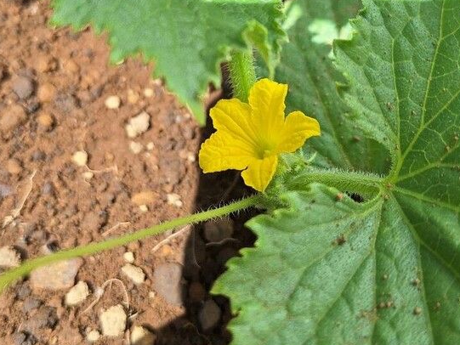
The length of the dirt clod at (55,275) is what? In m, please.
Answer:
around 0.019 m
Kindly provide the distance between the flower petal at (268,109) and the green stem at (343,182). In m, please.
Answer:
around 0.040 m
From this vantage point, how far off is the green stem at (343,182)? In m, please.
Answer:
around 0.337 m
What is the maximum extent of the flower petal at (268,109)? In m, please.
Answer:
around 0.022 m
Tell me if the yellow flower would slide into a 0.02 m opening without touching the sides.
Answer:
no
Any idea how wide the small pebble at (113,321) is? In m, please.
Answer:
around 0.009 m
